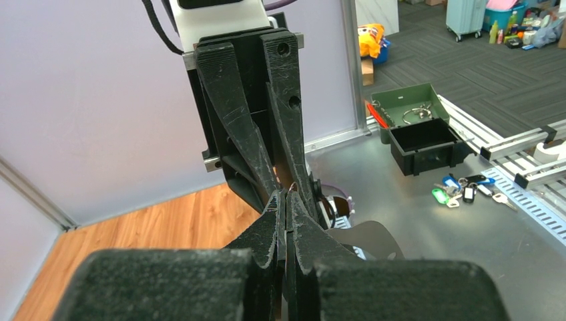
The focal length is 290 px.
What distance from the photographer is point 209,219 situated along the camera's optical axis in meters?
0.787

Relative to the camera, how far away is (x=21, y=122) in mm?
740

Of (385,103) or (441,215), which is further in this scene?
(385,103)

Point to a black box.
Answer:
(427,144)

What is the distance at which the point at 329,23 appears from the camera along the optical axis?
73.6 centimetres

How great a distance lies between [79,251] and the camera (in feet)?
2.666

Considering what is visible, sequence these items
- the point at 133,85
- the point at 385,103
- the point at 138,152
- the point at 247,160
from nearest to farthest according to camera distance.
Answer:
1. the point at 247,160
2. the point at 133,85
3. the point at 138,152
4. the point at 385,103

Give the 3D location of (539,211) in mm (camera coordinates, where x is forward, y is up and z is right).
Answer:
(574, -97, 505)

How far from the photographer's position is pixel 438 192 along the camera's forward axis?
66.1 cm

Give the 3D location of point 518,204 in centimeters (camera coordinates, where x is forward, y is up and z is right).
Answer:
(59.7, -8.5, 48.1)

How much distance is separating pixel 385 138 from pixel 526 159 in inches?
13.01

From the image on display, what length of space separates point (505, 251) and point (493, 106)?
82.86 inches

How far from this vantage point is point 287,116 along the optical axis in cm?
17.9

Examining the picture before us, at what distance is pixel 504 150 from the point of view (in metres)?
0.700

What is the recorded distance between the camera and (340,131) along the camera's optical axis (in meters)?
0.939

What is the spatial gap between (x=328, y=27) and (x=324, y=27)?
1.1cm

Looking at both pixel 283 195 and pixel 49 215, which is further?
pixel 49 215

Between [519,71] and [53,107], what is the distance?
3168 mm
